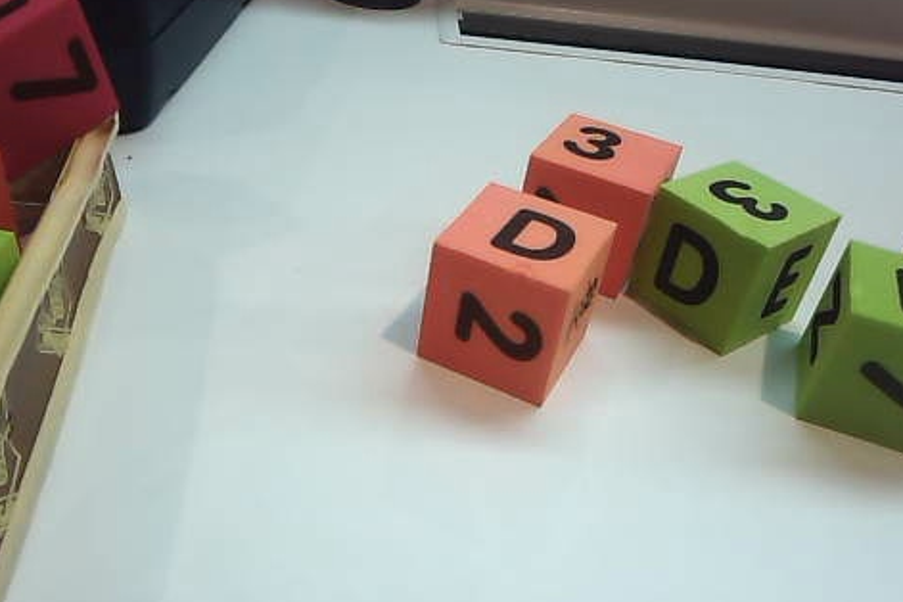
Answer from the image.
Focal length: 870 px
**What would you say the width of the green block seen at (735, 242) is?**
Around 69 mm.

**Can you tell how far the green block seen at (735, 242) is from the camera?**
Around 319 mm.

